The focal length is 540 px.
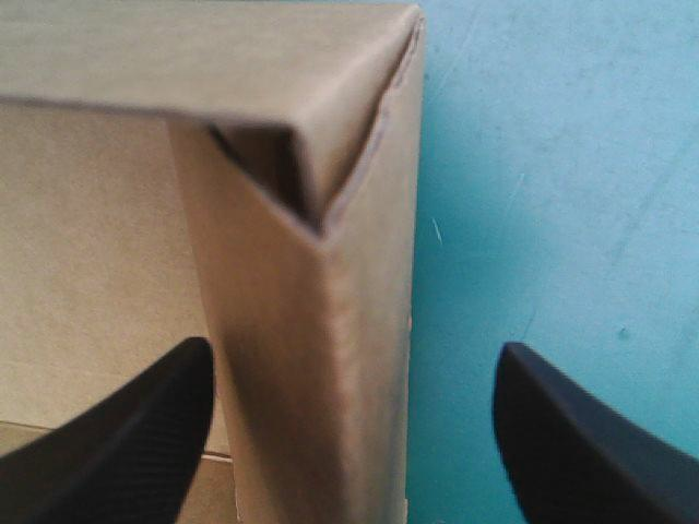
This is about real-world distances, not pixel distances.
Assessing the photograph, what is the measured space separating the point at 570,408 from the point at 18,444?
0.260 metres

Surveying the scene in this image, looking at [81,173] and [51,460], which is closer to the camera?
[51,460]

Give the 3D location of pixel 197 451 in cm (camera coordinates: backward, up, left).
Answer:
(-11.2, -4.4, 3.1)

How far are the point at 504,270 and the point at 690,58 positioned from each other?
9.2cm

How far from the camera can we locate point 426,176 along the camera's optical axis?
0.199 m

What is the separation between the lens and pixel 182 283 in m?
0.224

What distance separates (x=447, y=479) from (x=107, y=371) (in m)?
0.152

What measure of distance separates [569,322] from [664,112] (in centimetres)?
7.9

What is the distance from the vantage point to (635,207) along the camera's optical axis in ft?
0.620

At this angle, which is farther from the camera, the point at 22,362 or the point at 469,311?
the point at 22,362

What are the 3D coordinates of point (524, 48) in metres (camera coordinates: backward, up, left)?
(-0.185, 0.064, -0.060)

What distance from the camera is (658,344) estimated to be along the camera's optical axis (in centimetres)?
19.6

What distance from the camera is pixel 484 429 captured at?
21.4 centimetres

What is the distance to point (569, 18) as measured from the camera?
7.12 inches

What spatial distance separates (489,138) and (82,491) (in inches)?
6.49

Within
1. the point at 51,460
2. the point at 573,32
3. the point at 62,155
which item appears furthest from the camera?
the point at 62,155

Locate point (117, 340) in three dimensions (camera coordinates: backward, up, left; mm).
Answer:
(-235, -45, 100)

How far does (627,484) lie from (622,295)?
0.463ft

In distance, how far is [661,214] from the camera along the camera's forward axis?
0.188 metres

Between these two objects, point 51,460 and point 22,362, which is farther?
point 22,362

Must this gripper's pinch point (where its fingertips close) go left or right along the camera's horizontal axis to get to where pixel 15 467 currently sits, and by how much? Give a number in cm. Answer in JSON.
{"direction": "left", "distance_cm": 4.4}

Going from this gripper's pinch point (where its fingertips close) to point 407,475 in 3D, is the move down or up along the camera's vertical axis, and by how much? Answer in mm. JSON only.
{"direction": "down", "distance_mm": 66}

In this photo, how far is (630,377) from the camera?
20.0 cm

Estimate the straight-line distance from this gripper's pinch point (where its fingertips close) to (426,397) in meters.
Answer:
0.103

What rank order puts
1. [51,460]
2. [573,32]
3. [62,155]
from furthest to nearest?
[62,155]
[573,32]
[51,460]

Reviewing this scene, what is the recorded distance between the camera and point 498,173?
194mm

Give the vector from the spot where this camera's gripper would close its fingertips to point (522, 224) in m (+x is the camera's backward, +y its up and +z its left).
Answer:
(-0.074, 0.037, -0.062)
